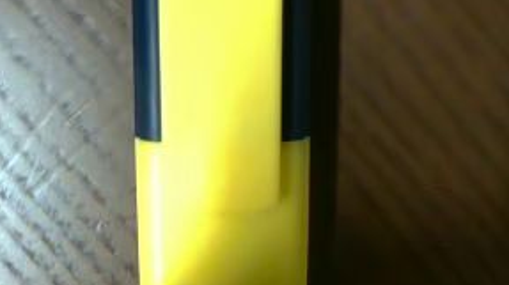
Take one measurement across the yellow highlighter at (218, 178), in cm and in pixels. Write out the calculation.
Physical size ≈ 2.3 cm
Edges: (137, 178), (307, 178)
Apparent size = 307 − 137 = 170 px
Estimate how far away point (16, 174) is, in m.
0.095
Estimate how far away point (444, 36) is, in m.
0.087
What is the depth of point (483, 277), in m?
0.095
